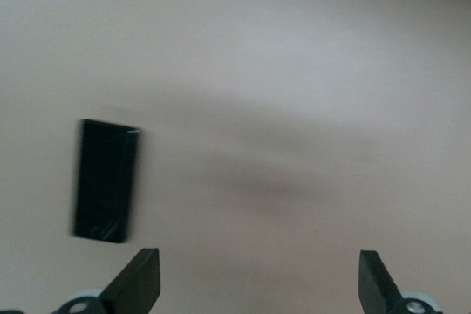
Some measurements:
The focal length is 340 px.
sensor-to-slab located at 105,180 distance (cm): 42.7
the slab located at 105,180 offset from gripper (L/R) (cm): 21.5 to the left
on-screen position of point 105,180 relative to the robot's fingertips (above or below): above
